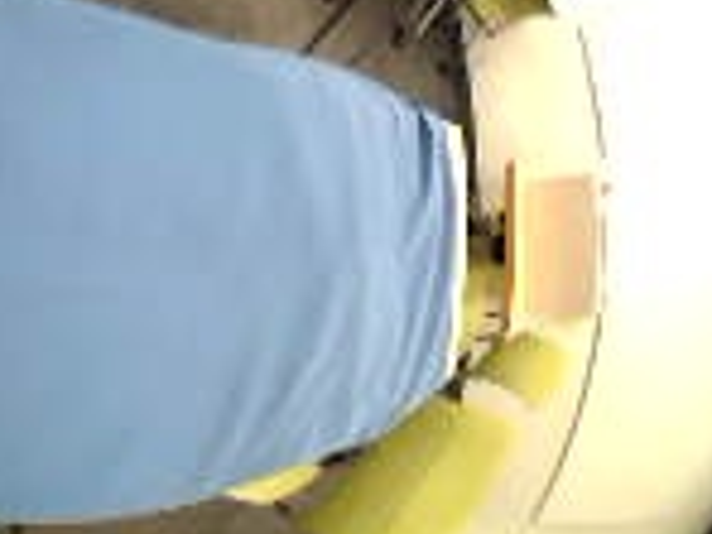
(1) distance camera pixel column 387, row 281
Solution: roughly 20.1 inches
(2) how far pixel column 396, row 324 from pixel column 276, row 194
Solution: roughly 10.9 inches
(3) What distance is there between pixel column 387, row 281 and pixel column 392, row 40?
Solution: roughly 70.9 inches
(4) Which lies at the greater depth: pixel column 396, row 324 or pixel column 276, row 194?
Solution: pixel column 396, row 324
